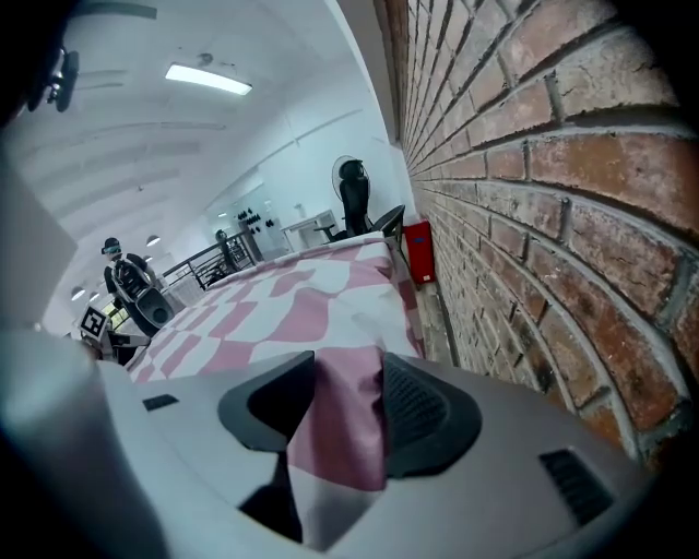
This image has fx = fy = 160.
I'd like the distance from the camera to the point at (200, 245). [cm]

409.8 centimetres.

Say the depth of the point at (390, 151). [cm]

The camera is 212.2 centimetres from the point at (390, 151).

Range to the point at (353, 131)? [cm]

It's roughly 212.6 centimetres from the lens.

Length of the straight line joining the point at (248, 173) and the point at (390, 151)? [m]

It's about 2.946 metres.

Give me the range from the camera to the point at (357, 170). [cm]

Estimated at 142.9 centimetres.

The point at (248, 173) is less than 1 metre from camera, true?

no

